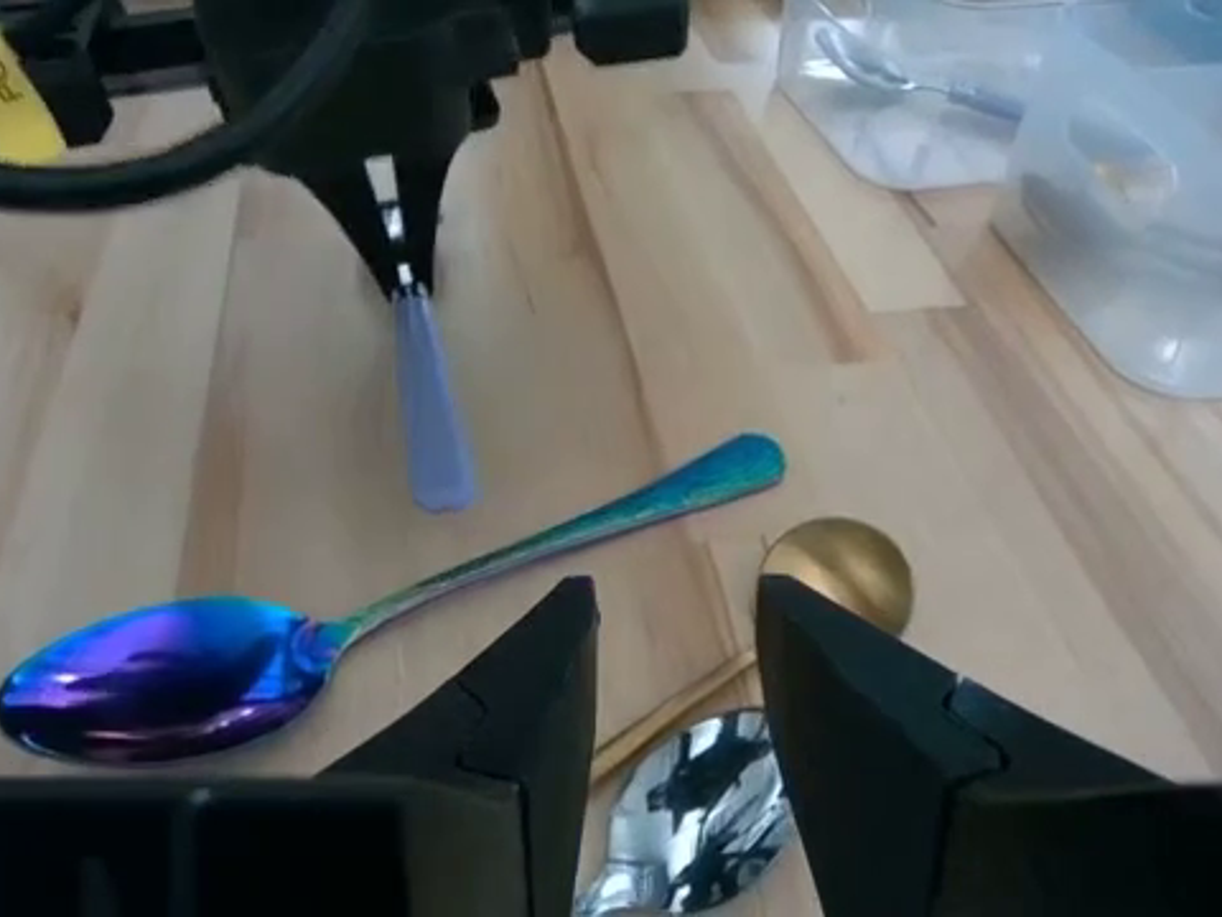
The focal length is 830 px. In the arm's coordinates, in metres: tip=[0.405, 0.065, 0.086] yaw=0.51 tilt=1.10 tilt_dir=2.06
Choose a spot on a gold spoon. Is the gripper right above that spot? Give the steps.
Gold spoon: pixel (838, 566)
Where the gripper would land: (639, 839)
Gap right in the image ~ 0.052 m
Gap up in the image ~ 0.065 m
Image right, in the arm's axes = (cos(yaw), sin(yaw)) = (cos(0.51), sin(0.51)) = (0.873, 0.488)
Image up, in the arm's axes = (-sin(yaw), cos(yaw)) = (-0.488, 0.873)
Move = gap right * image right + gap up * image up = 0.052 * (0.873, 0.488) + 0.065 * (-0.488, 0.873) = (0.014, 0.082) m
New position = tip + move = (0.405, 0.065) + (0.014, 0.082) = (0.419, 0.147) m
Length of the move = sqrt(0.014**2 + 0.082**2) = 0.083 m
Lined up (within 0.02 m)? 0.083 >= 0.02, so no
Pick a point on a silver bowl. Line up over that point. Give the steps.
Silver bowl: pixel (693, 796)
Where the gripper would land: (639, 839)
Gap right in the image ~ 0.012 m
Gap up in the image ~ 0.008 m
Image right, in the arm's axes = (cos(yaw), sin(yaw)) = (cos(0.51), sin(0.51)) = (0.873, 0.488)
Image up, in the arm's axes = (-sin(yaw), cos(yaw)) = (-0.488, 0.873)
Move = gap right * image right + gap up * image up = 0.012 * (0.873, 0.488) + 0.008 * (-0.488, 0.873) = (0.007, 0.013) m
New position = tip + move = (0.405, 0.065) + (0.007, 0.013) = (0.412, 0.078) m
Length of the move = sqrt(0.007**2 + 0.013**2) = 0.015 m
Already lined up (within 0.02 m)? 0.015 < 0.02, so yes
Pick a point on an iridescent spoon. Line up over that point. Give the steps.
Iridescent spoon: pixel (311, 650)
Where the gripper would land: (639, 839)
Gap right in the image ~ -0.078 m
Gap up in the image ~ 0.040 m
Image right, in the arm's axes = (cos(yaw), sin(yaw)) = (cos(0.51), sin(0.51)) = (0.873, 0.488)
Image up, in the arm's axes = (-sin(yaw), cos(yaw)) = (-0.488, 0.873)
Move = gap right * image right + gap up * image up = -0.078 * (0.873, 0.488) + 0.040 * (-0.488, 0.873) = (-0.088, -0.003) m
New position = tip + move = (0.405, 0.065) + (-0.088, -0.003) = (0.317, 0.062) m
Length of the move = sqrt((-0.088)**2 + (-0.003)**2) = 0.088 m
Already lined up (within 0.02 m)? 0.088 >= 0.02, so no
